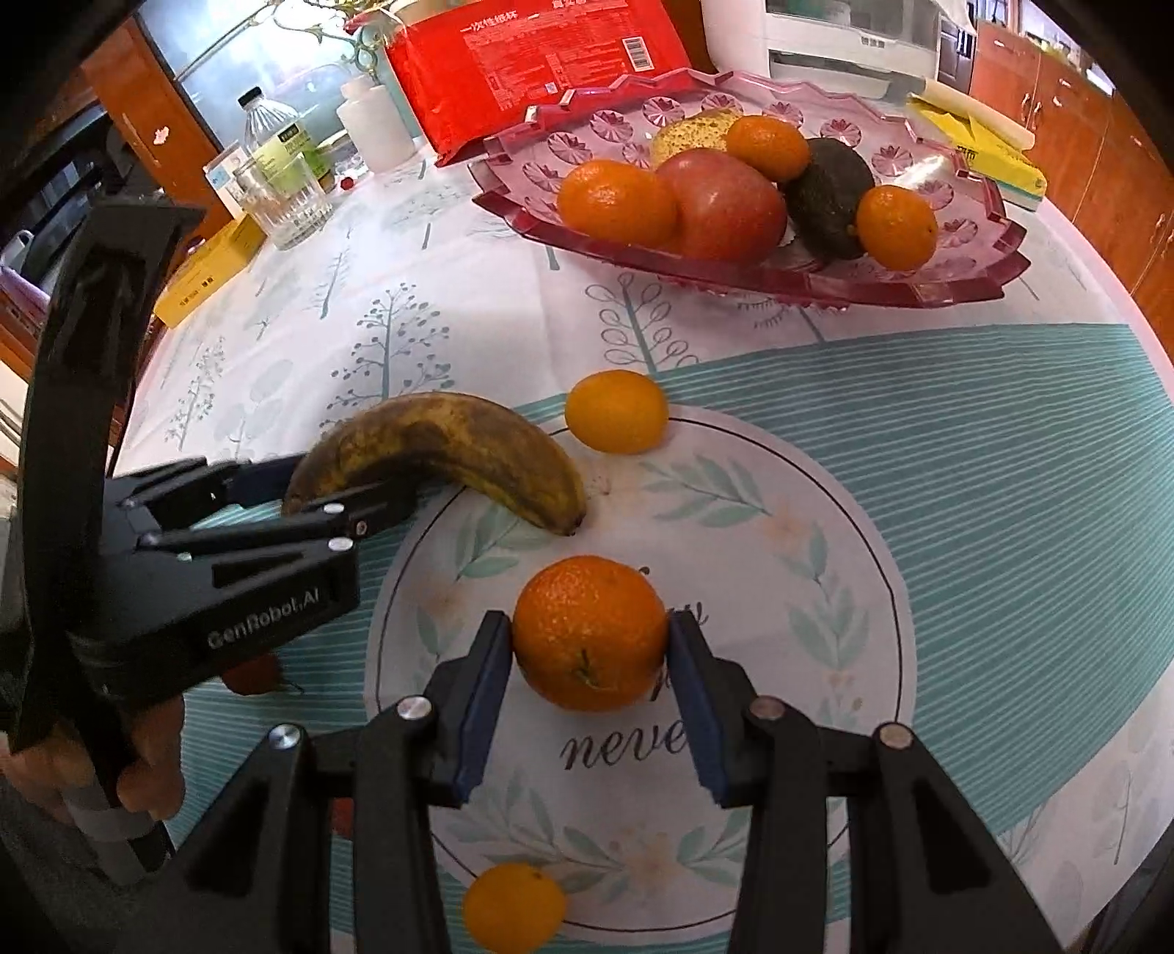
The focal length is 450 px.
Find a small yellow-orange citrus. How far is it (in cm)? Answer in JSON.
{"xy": [616, 410], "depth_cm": 14.7}
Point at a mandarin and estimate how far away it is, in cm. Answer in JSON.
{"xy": [591, 630], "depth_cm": 9.9}
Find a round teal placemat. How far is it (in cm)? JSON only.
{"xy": [954, 478], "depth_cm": 13.9}
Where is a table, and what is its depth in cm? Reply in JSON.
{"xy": [456, 293], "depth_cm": 22.9}
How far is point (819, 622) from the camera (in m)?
0.133
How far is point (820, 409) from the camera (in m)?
0.161
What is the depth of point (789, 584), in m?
0.140
